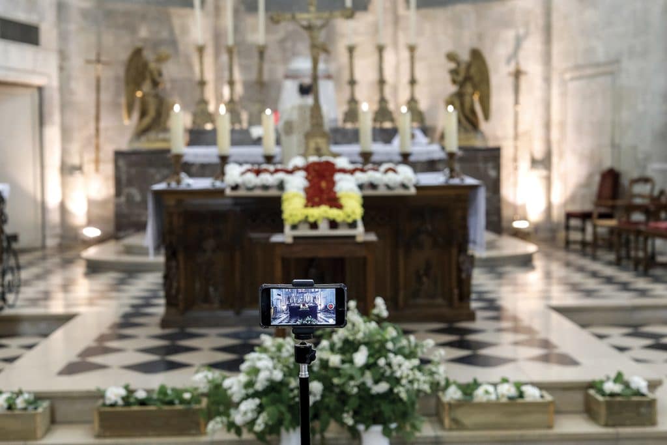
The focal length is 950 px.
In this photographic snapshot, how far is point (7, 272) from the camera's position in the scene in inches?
379

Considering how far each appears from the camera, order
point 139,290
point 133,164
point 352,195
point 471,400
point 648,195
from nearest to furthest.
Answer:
point 471,400
point 352,195
point 139,290
point 648,195
point 133,164

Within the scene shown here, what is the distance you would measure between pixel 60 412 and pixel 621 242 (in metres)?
7.31

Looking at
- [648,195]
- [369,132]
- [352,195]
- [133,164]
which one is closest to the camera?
[352,195]

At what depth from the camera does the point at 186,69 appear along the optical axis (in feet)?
48.3

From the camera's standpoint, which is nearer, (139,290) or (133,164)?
(139,290)

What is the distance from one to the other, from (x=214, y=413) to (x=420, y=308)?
8.80 feet

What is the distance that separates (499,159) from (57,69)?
635 centimetres

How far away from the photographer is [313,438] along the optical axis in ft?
14.9

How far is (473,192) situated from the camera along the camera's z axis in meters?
7.02

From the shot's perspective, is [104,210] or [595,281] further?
[104,210]

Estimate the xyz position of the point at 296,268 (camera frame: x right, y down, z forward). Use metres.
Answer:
(-0.26, 0.32, 6.59)

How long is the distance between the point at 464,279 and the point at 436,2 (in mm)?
8623

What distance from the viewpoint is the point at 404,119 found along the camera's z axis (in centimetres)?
703

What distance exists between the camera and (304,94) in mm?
12203

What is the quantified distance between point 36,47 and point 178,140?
7188mm

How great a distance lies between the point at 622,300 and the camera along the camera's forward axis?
7.82 meters

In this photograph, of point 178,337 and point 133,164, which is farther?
point 133,164

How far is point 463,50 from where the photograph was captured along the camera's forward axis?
1450cm

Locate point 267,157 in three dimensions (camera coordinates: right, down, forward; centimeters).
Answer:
(-49, -48, 696)

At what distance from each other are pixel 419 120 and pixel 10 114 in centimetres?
557

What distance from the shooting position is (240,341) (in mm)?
6344

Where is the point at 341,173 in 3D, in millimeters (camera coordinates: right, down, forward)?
(55, -332, 6422)
